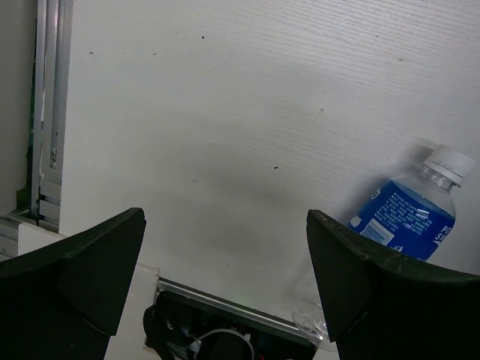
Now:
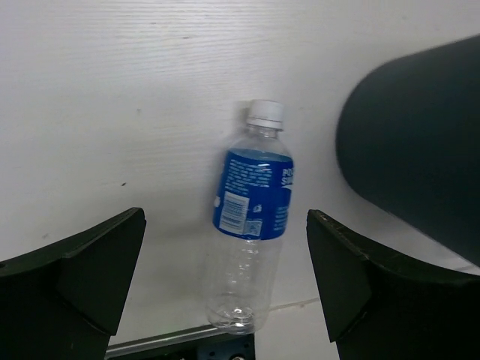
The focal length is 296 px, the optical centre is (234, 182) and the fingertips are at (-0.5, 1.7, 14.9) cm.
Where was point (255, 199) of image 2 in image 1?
[400, 239]
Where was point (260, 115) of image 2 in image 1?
[445, 164]
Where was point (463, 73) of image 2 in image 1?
out of view
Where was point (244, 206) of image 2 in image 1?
[384, 240]
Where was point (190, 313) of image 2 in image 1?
[276, 302]
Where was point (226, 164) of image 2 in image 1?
[383, 193]
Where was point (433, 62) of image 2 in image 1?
out of view
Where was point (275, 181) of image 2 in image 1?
[430, 232]
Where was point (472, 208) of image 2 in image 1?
out of view
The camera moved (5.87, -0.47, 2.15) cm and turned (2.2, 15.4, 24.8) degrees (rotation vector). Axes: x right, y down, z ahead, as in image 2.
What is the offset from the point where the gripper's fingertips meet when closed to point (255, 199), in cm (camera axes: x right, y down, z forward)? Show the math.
Same point in image 1: (400, 239)
Lens distortion: small
Without the rotation = (400, 239) rotated by (-2.2, -15.4, -24.8) degrees = (319, 192)
Disparity in x = 319 - 255 = 64 px
Pixels from centre = 319 - 234 = 85 px
Depth = (focal length · move right - pixels from centre · move ahead) / disparity = (296 · 5.87 - 85 · 2.15) / 64 = (1737.52 - 182.75) / 64 = 1554.77 / 64 = 24.3 cm
Right of the camera = (x - centre x) · depth / focal length = (255 - 234) · 24.3 / 296 = 1.7 cm
Down from the camera = (y - centre y) · depth / focal length = (199 - 182) · 24.3 / 296 = 1.4 cm
From the fingertips = (right, down, depth) - fingertips = (1.7, 1.4, 24.3) - (-0.5, 1.7, 14.9) = (2.2, -0.3, 9.4) cm
Is that point where the fingertips would close? no
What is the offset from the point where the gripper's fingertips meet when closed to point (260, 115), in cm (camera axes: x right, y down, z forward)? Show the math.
Same point in image 1: (445, 164)
Lens distortion: small
Without the rotation = (445, 164) rotated by (-2.2, -15.4, -24.8) degrees = (323, 117)
Disparity in x = 323 - 260 = 63 px
Pixels from centre = 323 - 234 = 89 px
Depth = (focal length · move right - pixels from centre · move ahead) / disparity = (296 · 5.87 - 89 · 2.15) / 63 = (1737.52 - 191.35) / 63 = 1546.17 / 63 = 24.5 cm
Right of the camera = (x - centre x) · depth / focal length = (260 - 234) · 24.5 / 296 = 2.2 cm
Down from the camera = (y - centre y) · depth / focal length = (115 - 182) · 24.5 / 296 = -5.5 cm
From the fingertips = (right, down, depth) - fingertips = (2.2, -5.5, 24.5) - (-0.5, 1.7, 14.9) = (2.7, -7.2, 9.6) cm
Is that point where the fingertips would close? no
